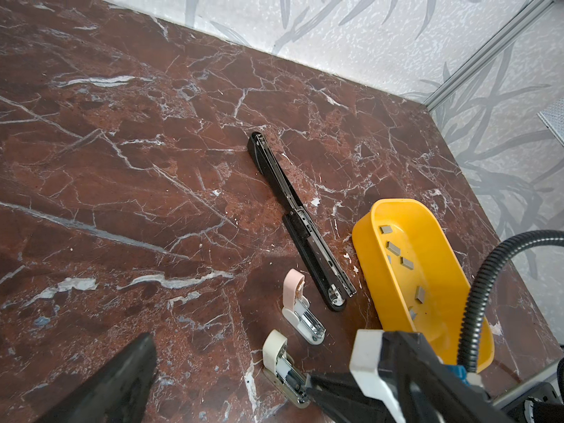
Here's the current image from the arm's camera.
[request] depth of the surface at (189, 172)
Options: 1504 mm | 338 mm | 714 mm | 3172 mm
[reply] 338 mm
[request] depth of the surface at (546, 294)
Options: 1193 mm | 627 mm | 330 mm
[reply] 627 mm
[request] depth of the surface at (95, 101)
Options: 321 mm | 525 mm
[reply] 321 mm
